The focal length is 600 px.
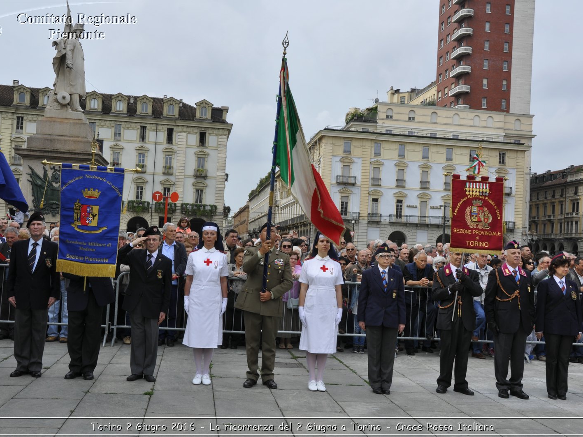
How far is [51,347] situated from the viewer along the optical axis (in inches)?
383

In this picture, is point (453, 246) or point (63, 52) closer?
point (453, 246)

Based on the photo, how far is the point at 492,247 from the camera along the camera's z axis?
28.4 feet

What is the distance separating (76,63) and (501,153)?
6685 cm

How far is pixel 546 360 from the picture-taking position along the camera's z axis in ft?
27.8

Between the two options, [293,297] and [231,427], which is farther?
[293,297]

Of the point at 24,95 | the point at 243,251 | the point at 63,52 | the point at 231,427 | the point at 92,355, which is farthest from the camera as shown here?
the point at 24,95

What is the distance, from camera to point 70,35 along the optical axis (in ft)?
52.1

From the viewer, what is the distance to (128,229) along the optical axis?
214 feet

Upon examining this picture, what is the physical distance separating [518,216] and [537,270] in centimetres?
6659

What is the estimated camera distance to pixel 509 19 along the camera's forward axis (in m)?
77.0

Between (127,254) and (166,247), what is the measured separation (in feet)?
8.69

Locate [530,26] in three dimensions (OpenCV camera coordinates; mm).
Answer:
(31094, -24992, 78154)

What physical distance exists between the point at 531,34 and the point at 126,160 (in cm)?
5410

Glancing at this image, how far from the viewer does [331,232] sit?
26.5 ft

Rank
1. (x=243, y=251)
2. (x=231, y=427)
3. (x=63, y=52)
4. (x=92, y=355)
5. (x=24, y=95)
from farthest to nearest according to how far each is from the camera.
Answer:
(x=24, y=95), (x=63, y=52), (x=243, y=251), (x=92, y=355), (x=231, y=427)

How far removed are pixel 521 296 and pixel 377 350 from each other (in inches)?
85.6

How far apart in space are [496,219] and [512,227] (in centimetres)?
6842

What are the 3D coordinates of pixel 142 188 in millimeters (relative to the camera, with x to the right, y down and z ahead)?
(-16587, -3391, 67052)

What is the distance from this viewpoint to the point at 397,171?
238ft

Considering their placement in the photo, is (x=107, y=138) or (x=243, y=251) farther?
(x=107, y=138)

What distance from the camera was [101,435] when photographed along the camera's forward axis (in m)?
5.27

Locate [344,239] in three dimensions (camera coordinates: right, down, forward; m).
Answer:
(1.10, 0.43, 12.43)
